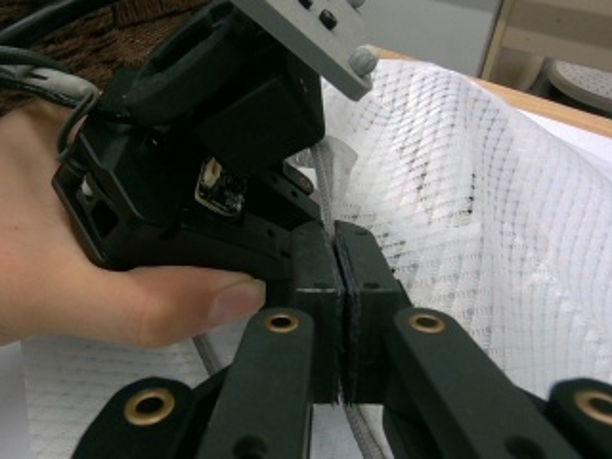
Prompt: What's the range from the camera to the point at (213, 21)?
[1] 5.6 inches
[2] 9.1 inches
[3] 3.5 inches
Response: [3] 3.5 inches

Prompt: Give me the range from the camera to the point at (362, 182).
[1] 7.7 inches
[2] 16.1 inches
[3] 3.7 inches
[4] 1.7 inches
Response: [1] 7.7 inches

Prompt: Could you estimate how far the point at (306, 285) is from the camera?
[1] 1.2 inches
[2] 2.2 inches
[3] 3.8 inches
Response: [3] 3.8 inches

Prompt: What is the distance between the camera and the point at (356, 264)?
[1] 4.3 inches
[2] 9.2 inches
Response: [1] 4.3 inches

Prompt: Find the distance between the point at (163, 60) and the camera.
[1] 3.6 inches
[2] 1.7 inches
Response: [1] 3.6 inches

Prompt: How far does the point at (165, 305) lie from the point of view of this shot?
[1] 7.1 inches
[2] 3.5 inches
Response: [2] 3.5 inches

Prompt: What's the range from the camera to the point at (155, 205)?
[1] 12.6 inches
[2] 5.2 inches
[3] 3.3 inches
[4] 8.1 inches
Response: [3] 3.3 inches

